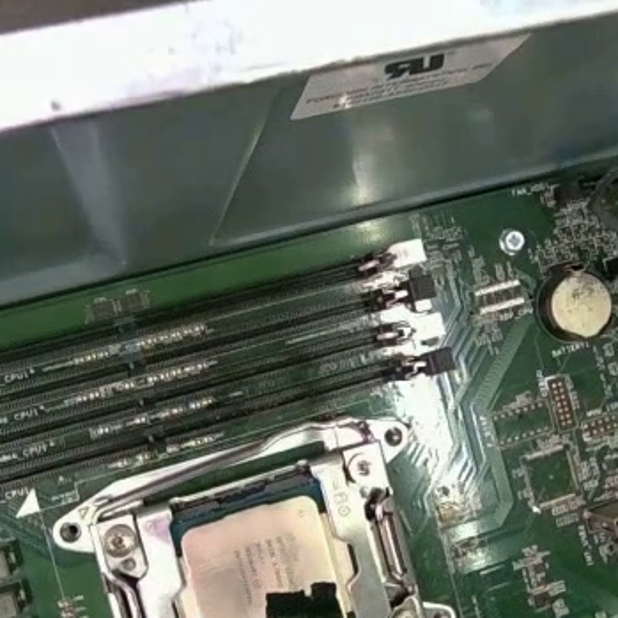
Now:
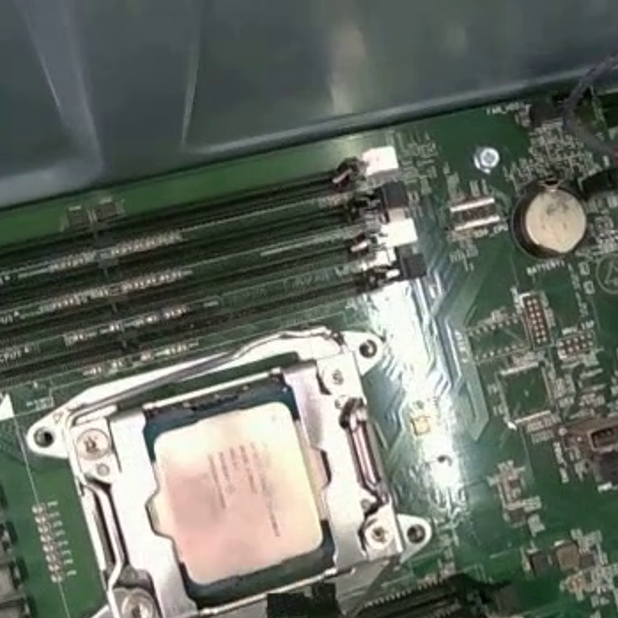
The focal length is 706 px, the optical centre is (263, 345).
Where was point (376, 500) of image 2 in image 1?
[402, 590]
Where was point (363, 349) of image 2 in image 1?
[389, 437]
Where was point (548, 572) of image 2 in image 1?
out of view
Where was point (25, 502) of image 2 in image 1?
[51, 596]
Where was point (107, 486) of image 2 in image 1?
[134, 580]
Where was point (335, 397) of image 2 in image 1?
[361, 486]
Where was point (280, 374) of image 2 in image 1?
[306, 466]
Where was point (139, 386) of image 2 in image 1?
[165, 479]
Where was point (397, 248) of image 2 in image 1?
[424, 341]
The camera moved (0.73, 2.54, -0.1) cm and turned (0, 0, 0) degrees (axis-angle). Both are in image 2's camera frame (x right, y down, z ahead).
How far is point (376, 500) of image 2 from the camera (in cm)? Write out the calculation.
In image 1: (402, 590)
Lens distortion: small
Corrected for the turn = (402, 590) rotated by (0, 0, 0) degrees = (402, 590)
Disparity in y = 590 − 500 = 90 px
Pixels from centre = 590 − 345 = 245 px
Depth = (focal length × move down − pixels from centre × move ahead) / disparity = (706 × 2.54 − 245 × (-0.1)) / 90 = (1793.24 − (-24.5)) / 90 = 1817.74 / 90 = 20.2 cm
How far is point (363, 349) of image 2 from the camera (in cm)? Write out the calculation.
In image 1: (389, 437)
Lens distortion: small
Corrected for the turn = (389, 437) rotated by (0, 0, 0) degrees = (389, 437)
Disparity in y = 437 − 349 = 88 px
Pixels from centre = 437 − 345 = 92 px
Depth = (focal length × move down − pixels from centre × move ahead) / disparity = (706 × 2.54 − 92 × (-0.1)) / 88 = (1793.24 − (-9.2)) / 88 = 1802.44 / 88 = 20.5 cm
